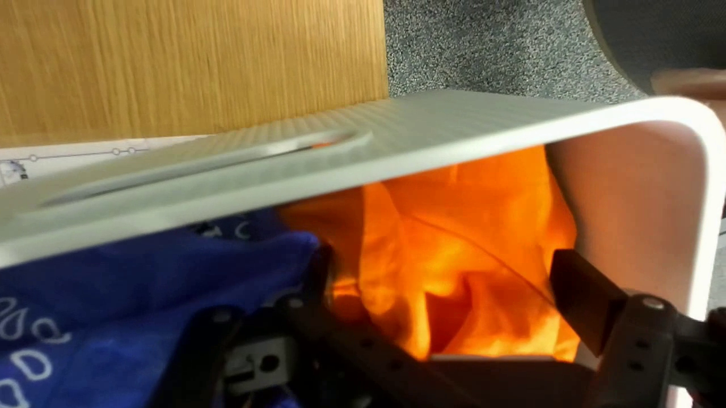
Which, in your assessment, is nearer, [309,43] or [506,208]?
[506,208]

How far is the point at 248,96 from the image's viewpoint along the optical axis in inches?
8.71

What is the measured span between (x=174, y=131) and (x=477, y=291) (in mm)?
169

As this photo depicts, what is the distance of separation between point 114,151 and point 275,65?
0.306 feet

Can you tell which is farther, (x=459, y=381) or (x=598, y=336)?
(x=598, y=336)

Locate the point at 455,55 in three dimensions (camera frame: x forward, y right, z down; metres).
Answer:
(0.907, 0.198, -0.330)

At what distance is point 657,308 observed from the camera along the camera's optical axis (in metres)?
0.114

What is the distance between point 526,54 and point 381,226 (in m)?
0.929

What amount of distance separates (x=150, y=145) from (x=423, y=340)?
0.169 m

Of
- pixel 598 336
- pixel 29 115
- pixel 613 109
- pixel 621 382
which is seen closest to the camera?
pixel 621 382

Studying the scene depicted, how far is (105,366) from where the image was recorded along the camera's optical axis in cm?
11.5

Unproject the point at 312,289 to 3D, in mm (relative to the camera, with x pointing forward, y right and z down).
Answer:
(125, -16, 25)

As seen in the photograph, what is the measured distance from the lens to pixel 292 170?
98 millimetres

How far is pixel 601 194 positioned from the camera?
0.495 ft

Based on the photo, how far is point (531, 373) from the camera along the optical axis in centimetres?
9.2

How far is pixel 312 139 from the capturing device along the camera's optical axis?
14.4 centimetres

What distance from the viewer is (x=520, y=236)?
156mm

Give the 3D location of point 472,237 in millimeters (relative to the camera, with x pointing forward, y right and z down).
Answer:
(154, 40, 11)

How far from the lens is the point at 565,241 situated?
6.52 inches

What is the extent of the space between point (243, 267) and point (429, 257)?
2.57 inches

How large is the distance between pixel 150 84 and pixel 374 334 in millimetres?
182

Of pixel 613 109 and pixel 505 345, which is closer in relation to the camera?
pixel 613 109

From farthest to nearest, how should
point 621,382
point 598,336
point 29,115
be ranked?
point 29,115 > point 598,336 > point 621,382
